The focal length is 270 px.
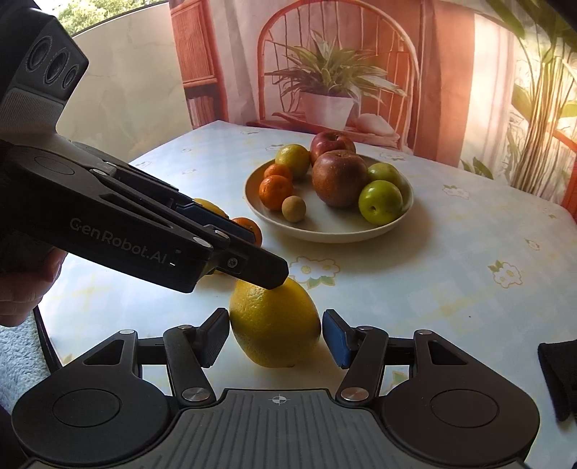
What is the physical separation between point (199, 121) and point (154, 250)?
2.892 feet

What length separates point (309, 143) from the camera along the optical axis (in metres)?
0.467

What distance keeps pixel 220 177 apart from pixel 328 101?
35.3cm

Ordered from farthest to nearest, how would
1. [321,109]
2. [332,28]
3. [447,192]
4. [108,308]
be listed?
[321,109] → [332,28] → [447,192] → [108,308]

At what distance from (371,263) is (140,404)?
22.1 cm

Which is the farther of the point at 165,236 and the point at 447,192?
the point at 447,192

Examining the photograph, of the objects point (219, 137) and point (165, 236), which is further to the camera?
point (219, 137)

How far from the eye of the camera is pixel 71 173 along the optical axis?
0.072m

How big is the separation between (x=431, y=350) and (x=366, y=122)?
578mm

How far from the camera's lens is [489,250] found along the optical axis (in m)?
0.227

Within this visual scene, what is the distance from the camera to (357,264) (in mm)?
235

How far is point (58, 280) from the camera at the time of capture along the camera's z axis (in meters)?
0.252

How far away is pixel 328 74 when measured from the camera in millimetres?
504

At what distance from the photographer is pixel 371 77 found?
0.454 m

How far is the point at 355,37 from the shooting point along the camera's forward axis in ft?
1.343

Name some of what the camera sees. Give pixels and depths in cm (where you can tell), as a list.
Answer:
- cream plate (342, 226)
- yellow lemon (276, 323): 12.5 cm

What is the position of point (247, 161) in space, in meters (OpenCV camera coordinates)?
(-0.047, -0.147, 0.421)

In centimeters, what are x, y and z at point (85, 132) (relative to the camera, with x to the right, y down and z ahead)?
(-77.4, -48.2, 80.8)
